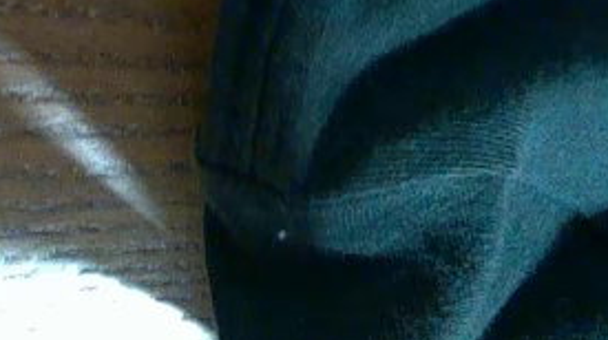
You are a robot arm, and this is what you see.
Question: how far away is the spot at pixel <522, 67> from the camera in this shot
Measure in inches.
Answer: 3.6

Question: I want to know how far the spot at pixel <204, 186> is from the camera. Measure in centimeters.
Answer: 9.0

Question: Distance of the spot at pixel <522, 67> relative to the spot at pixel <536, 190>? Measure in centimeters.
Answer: 2.2

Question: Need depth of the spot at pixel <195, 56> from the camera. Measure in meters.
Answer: 0.083

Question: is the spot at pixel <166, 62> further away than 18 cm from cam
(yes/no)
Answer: no

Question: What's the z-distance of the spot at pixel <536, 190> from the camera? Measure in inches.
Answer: 4.1

